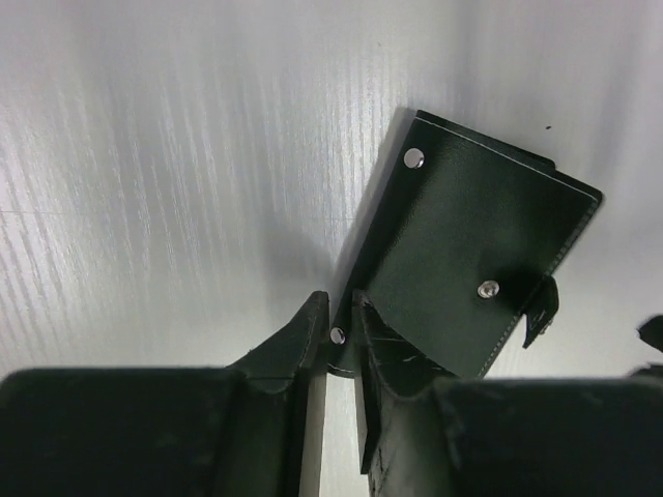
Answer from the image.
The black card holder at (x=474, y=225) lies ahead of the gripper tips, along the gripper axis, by 0.9 inches.
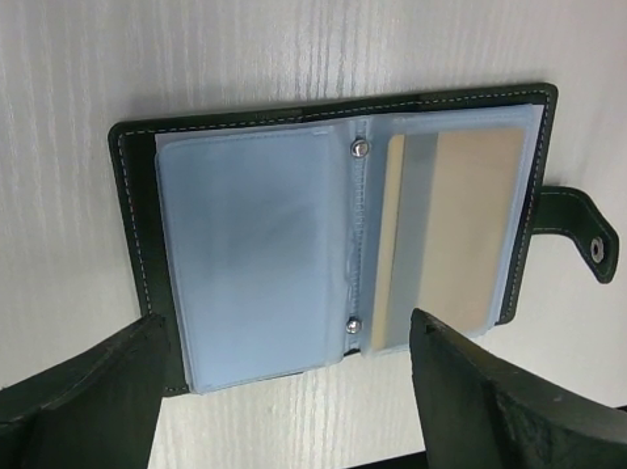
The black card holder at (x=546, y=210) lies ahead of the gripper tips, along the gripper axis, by 2.7 inches.
